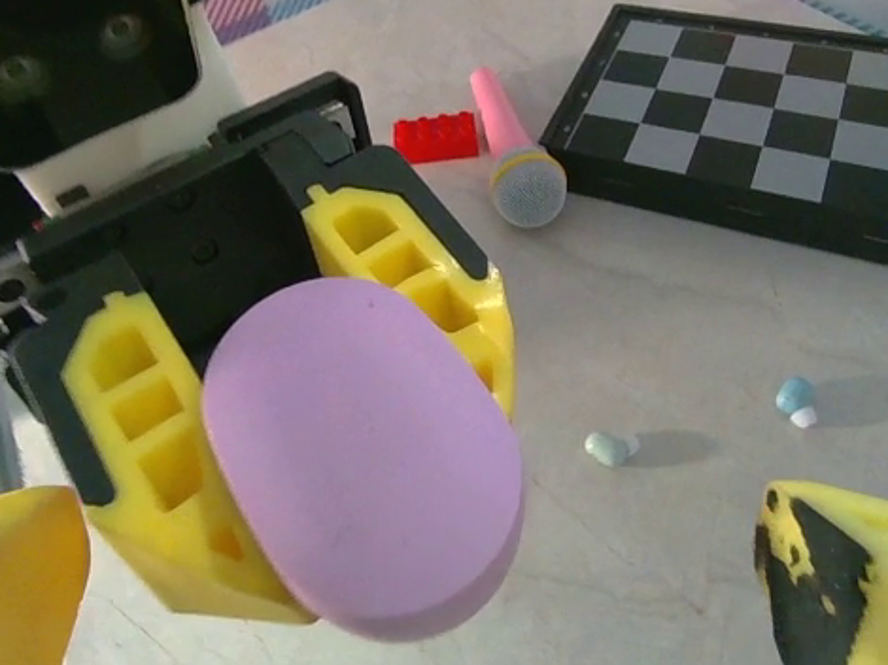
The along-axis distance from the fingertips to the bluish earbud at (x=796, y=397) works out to 25.0 centimeters.
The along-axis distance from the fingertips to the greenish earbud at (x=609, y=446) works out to 23.7 centimeters.
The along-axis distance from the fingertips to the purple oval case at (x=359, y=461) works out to 1.3 centimeters.
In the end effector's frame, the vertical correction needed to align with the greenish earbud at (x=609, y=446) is 19.6 centimeters down.
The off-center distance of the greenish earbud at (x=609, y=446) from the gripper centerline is 10.4 centimeters right.
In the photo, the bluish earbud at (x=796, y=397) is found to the right of the gripper.
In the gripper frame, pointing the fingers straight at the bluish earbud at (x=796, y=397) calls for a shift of 20.5 centimeters right and 17.5 centimeters down.
